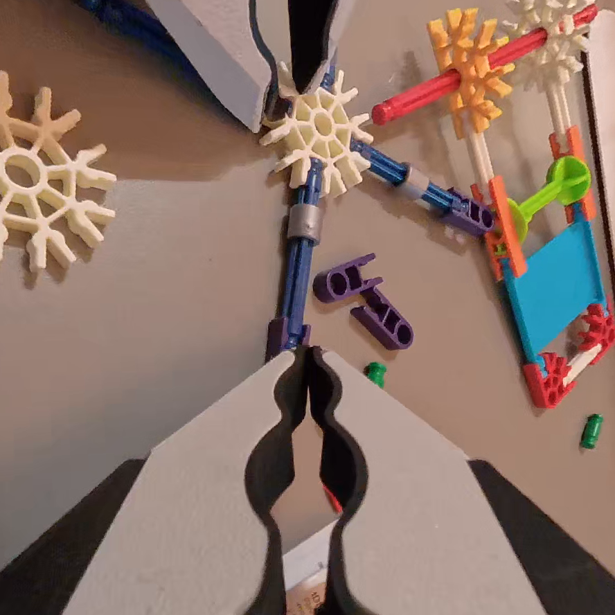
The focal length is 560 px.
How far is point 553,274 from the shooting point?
0.242m

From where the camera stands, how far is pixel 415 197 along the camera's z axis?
195 millimetres

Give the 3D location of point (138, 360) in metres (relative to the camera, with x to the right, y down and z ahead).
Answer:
(-0.040, 0.014, 0.132)

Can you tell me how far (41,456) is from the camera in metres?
0.115

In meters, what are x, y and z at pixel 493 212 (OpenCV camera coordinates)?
(0.068, -0.032, 0.215)

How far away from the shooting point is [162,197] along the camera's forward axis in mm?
144

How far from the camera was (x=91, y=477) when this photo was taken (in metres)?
0.120

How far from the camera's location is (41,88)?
0.411 feet

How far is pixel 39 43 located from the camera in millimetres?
132

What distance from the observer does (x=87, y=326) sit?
0.126 metres

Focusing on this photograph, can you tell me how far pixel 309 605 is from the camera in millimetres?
149
